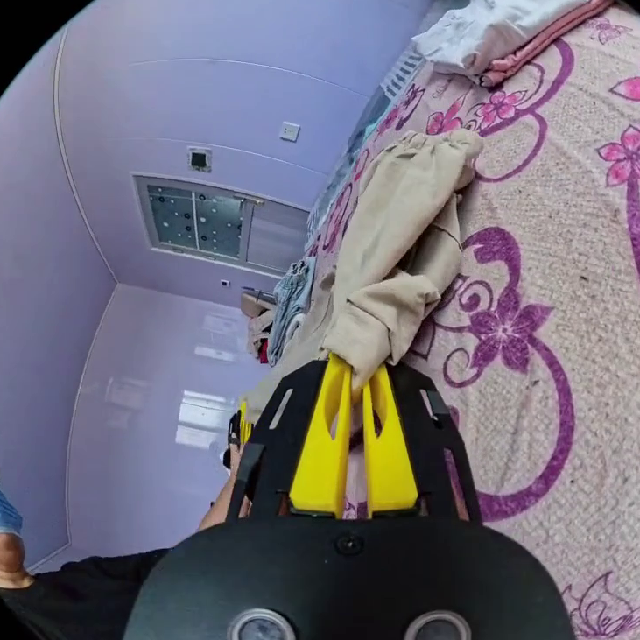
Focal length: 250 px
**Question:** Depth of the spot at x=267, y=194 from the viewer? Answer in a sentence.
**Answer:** It's 5.3 feet away.

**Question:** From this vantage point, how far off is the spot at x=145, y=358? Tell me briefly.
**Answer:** Estimated at 8.0 feet.

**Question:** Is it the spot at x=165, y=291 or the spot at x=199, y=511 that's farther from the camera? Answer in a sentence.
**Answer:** The spot at x=165, y=291 is further.

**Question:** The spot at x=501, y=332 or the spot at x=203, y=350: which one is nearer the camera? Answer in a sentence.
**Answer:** That's the spot at x=501, y=332.

